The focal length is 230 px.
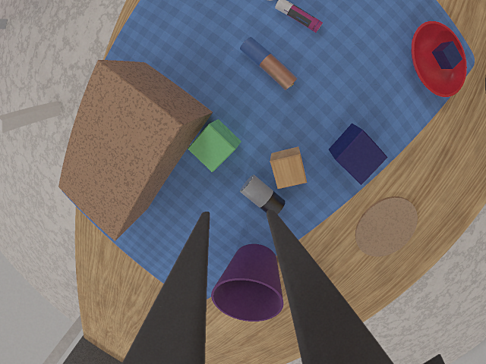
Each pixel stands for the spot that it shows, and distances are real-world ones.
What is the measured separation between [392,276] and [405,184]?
0.169 meters

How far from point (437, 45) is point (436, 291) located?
6.382ft

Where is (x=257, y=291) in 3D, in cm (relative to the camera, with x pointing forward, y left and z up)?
(31.4, -2.2, -16.1)

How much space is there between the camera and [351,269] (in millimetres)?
315

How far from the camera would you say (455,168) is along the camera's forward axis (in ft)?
0.736

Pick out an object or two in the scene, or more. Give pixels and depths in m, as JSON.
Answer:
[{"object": "cup", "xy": [248, 292], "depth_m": 0.313}, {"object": "block", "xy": [214, 145], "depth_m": 0.232}, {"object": "box", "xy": [127, 142], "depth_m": 0.191}, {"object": "battery", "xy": [262, 195], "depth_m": 0.260}, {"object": "cube", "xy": [288, 167], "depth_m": 0.234}]

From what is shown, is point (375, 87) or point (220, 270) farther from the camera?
point (220, 270)

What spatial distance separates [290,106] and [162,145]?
0.140 m

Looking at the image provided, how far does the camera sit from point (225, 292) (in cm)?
29.4

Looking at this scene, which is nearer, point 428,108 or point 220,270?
point 428,108

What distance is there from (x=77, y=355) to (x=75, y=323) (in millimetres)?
1276

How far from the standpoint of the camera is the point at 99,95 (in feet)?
0.579

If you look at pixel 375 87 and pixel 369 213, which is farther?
pixel 369 213

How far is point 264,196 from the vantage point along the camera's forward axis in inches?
10.24

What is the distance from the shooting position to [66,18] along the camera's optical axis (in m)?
0.875

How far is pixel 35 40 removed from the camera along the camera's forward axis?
946 millimetres

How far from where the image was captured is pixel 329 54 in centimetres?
20.8

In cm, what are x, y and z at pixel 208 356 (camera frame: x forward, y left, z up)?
(52.1, 8.7, -49.9)
